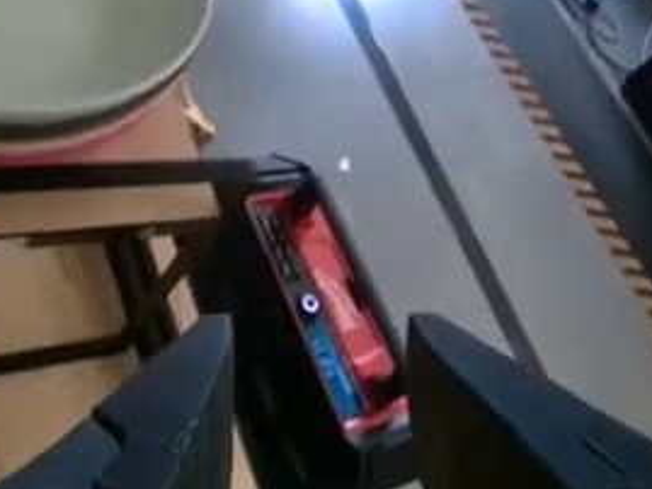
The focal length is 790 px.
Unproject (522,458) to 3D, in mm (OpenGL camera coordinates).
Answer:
(17, -19, -73)

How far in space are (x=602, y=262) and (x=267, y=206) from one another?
1380 mm

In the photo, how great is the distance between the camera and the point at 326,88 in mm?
2037

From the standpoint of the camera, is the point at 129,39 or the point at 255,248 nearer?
the point at 129,39

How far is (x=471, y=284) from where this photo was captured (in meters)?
1.943

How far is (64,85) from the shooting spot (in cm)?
27.5

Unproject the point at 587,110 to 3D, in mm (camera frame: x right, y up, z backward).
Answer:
(847, 443, -2646)

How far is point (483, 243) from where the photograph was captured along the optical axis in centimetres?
203.7

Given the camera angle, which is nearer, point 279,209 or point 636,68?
point 279,209

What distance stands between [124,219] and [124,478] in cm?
25.3

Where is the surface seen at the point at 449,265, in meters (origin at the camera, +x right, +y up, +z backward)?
(0.291, -0.047, -1.936)

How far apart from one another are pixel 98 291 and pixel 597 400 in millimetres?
1747

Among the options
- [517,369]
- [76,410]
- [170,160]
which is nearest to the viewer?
[517,369]

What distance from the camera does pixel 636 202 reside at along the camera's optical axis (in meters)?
2.507

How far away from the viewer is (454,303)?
1.879 m

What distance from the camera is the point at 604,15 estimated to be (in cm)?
307.6

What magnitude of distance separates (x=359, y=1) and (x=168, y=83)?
6.984ft

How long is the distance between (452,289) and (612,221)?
75.1cm

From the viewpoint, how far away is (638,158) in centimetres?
265.4

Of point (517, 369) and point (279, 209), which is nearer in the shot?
point (517, 369)

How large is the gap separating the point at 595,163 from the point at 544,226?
0.434 metres

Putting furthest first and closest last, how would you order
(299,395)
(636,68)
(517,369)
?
(636,68)
(299,395)
(517,369)

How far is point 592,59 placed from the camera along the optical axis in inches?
111.96
